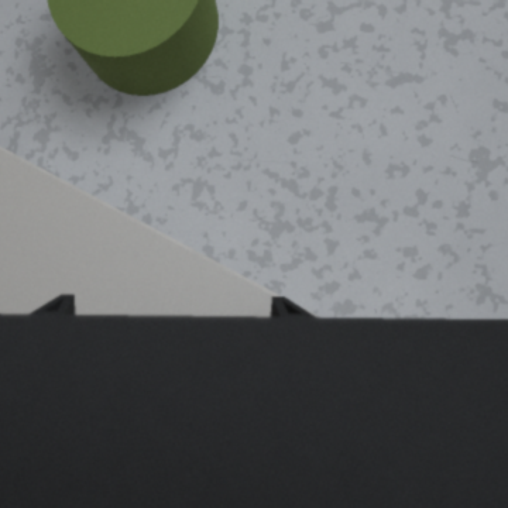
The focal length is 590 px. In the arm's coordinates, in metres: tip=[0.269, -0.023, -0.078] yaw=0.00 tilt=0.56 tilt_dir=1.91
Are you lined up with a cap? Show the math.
Cap: at (140, 40)
Going straight down, the gripper lands at: (186, 308)
Error right in the image ≈ -0.018 m
Error up in the image ≈ 0.079 m
Image right, in the arm's axes = (cos(yaw), sin(yaw)) = (cos(0.00), sin(0.00)) = (1.000, 0.000)
Image up, in the arm's axes = (-sin(yaw), cos(yaw)) = (0.000, 1.000)
Move = error right × image right + error up × image up = -0.018 × (1.000, 0.000) + 0.079 × (0.000, 1.000) = (-0.018, 0.079) m
New position = tip + move = (0.269, -0.023) + (-0.018, 0.079) = (0.251, 0.056) m
Length of the move = √((-0.018)² + 0.079²) = 0.081 m
Lined up (within 0.02 m)? 0.081 ≥ 0.02, so no
